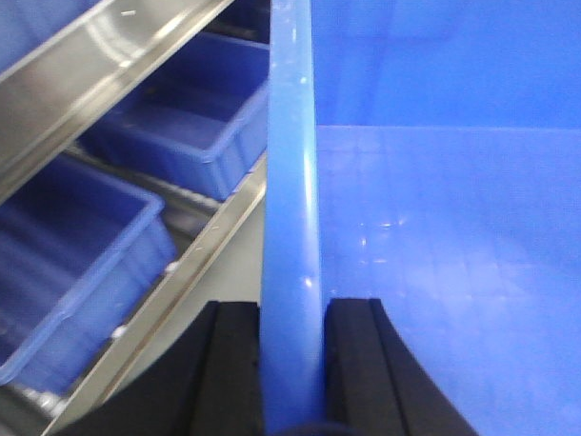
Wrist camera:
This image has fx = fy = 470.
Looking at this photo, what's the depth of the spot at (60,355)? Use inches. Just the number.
29.7
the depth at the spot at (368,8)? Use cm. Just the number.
28.1
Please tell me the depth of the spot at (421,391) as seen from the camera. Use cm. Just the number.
8.0
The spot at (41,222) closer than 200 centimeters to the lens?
Yep.
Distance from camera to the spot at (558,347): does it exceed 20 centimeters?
Yep.
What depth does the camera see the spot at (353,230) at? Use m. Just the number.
0.309
